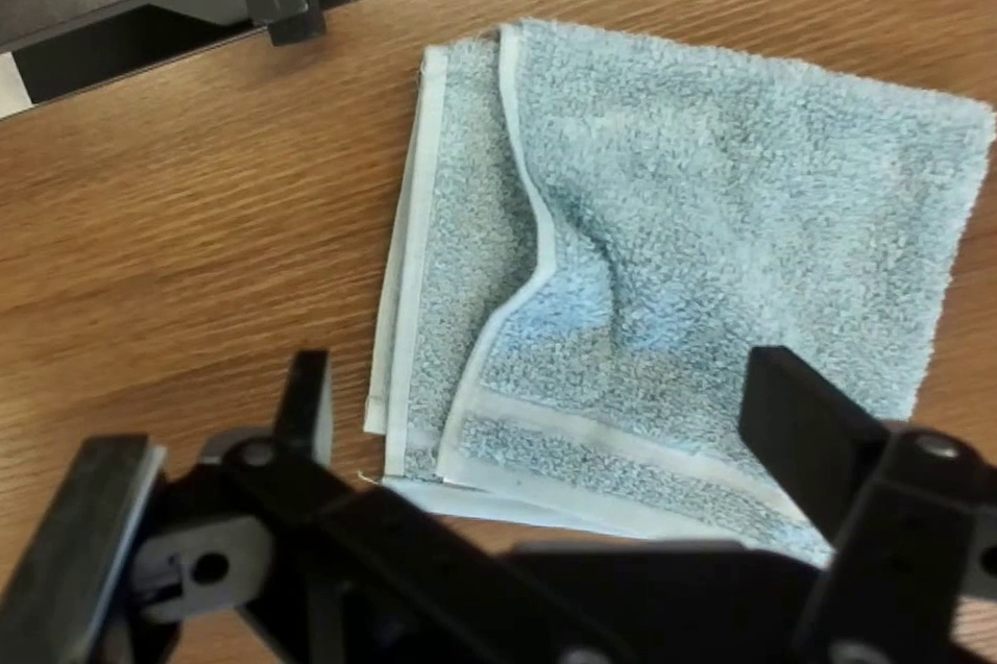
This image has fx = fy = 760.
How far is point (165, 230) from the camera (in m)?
0.28
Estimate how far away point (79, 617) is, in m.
0.08
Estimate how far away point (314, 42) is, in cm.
25.8
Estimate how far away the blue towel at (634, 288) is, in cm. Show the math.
Actual size ≈ 18.2 cm
Opposite edges: (390, 249), (934, 338)
Size in the image = √((934 - 390)² + (338 - 249)²) = 551 px
Distance from the camera = focal length × actual size / size in the image = 760 × 18.2 / 551 = 25.1 cm
